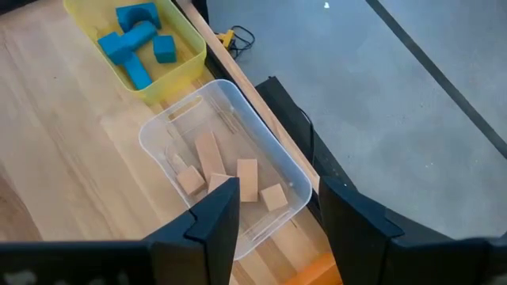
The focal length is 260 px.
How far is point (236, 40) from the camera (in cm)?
143.2
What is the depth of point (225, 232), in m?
0.08
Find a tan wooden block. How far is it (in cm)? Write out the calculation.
Position in the image: (247, 165)
Edge pixels: (247, 159), (247, 201)
Apparent size = 201 - 159 = 42 px
Real size: about 6.0 cm
Depth = focal length * real size / apparent size = 260 * 6.0 / 42 = 37.1 cm
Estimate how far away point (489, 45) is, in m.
1.63
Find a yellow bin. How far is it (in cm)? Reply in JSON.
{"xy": [92, 12], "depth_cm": 42.6}
